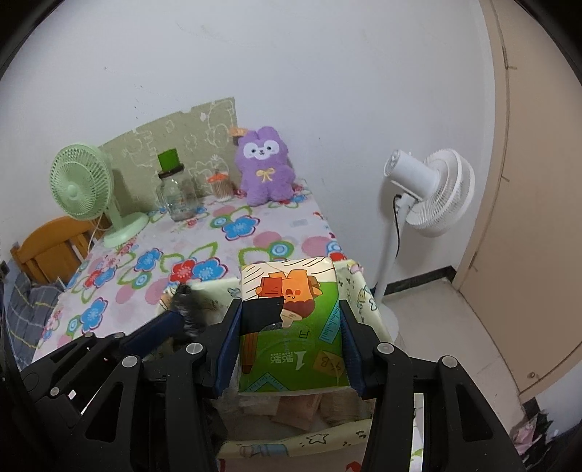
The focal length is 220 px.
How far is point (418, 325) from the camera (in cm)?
96.4
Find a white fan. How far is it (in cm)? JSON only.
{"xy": [437, 186], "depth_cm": 51.1}
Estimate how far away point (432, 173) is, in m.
0.51
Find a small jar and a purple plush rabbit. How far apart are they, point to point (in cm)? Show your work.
Small jar: at (176, 195), depth ≈ 49.9 cm
Purple plush rabbit: at (261, 159), depth ≈ 51.2 cm
Gap in the image plane ≈ 22.9 cm
Depth gap = 51.2 - 49.9 = 1.3 cm
Straight-line distance = √(gap in the image plane² + depth gap²) = √(22.9² + 1.3²) = 22.9 cm
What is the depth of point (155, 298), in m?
0.33
